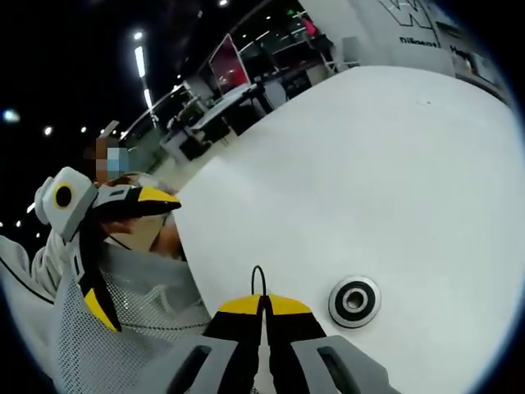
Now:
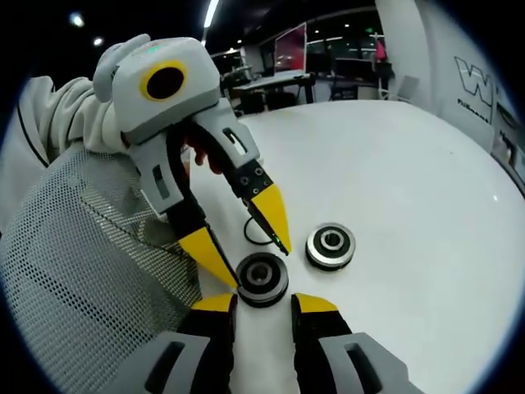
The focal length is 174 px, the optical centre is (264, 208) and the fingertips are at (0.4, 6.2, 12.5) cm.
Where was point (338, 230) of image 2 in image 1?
[359, 286]
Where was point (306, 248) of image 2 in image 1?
[329, 315]
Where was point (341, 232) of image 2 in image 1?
[363, 288]
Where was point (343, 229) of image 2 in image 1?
[364, 281]
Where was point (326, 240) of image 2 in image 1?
[349, 303]
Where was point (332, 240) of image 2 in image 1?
[355, 301]
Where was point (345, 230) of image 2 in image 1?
[366, 281]
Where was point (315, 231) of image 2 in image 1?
[335, 295]
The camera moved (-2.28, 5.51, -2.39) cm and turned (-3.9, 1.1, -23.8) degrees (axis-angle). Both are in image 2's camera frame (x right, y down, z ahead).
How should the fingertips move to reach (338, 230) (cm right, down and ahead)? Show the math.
In image 1: (359, 286)
Lens distortion: too large to triangulate
Estimated depth ≈ 13.7 cm
Right of the camera ≈ 6.2 cm
Down from the camera ≈ 1.9 cm
From the fingertips = (right, down, depth) − fingertips = (6.2, 1.9, 13.7) − (0.4, 6.2, 12.5) = (5.8, -4.3, 1.2) cm
If I closed now, would that point be between the fingertips? no
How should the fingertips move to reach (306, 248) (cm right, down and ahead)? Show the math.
In image 1: (329, 315)
Lens distortion: too large to triangulate
Estimated depth ≈ 14.2 cm
Right of the camera ≈ 3.5 cm
Down from the camera ≈ 3.4 cm
From the fingertips = (right, down, depth) − fingertips = (3.5, 3.4, 14.2) − (0.4, 6.2, 12.5) = (3.1, -2.8, 1.7) cm
If I closed now, would that point be between the fingertips? no
